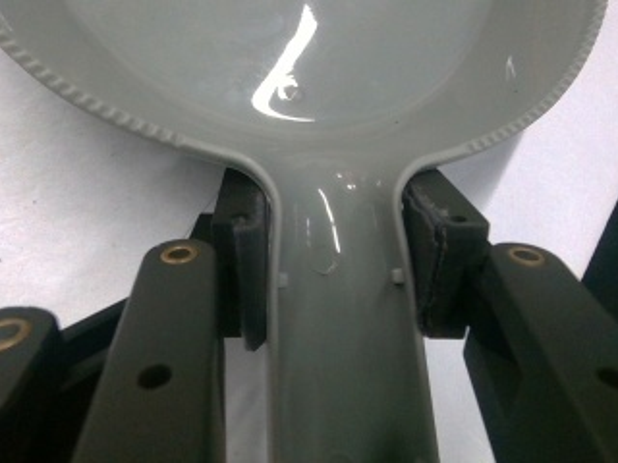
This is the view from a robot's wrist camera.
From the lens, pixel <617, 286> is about 0.137 m away.
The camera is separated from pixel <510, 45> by 0.119 m.
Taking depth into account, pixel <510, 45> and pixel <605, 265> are 0.077 m apart.
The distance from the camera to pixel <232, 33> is 0.110 m.
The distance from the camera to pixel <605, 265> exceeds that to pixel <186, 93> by 0.032 m.
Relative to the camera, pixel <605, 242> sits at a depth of 0.139 m.
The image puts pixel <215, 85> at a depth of 0.107 m.
